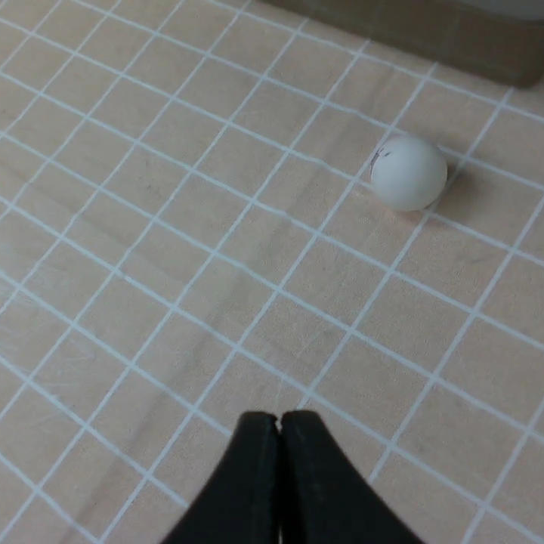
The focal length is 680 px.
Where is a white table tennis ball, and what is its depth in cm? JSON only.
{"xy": [409, 165], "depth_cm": 35.1}
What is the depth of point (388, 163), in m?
0.356
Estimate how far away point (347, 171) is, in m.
0.402
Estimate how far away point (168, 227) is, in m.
0.417
